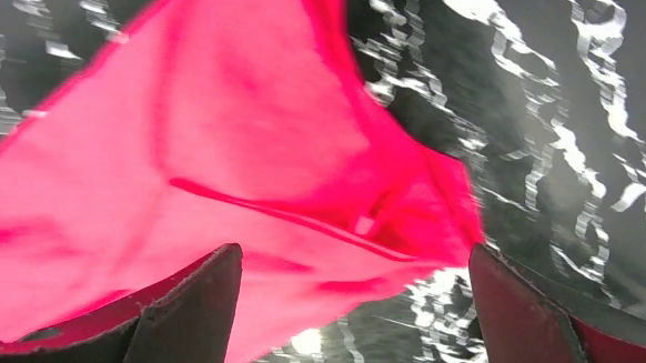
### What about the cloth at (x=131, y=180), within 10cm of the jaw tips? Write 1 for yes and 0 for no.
0

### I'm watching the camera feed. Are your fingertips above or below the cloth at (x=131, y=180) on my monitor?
below

